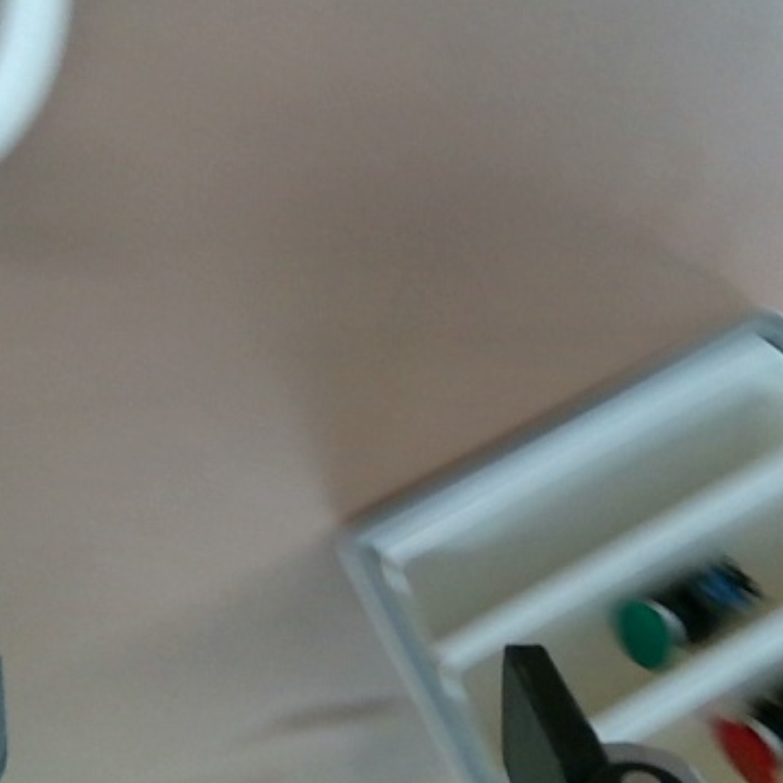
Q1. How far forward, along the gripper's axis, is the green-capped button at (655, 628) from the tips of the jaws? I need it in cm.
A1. 26.6 cm

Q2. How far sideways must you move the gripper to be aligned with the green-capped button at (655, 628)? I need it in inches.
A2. Right 7.4 in

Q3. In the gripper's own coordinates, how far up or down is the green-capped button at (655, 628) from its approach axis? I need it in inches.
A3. Down 4.2 in

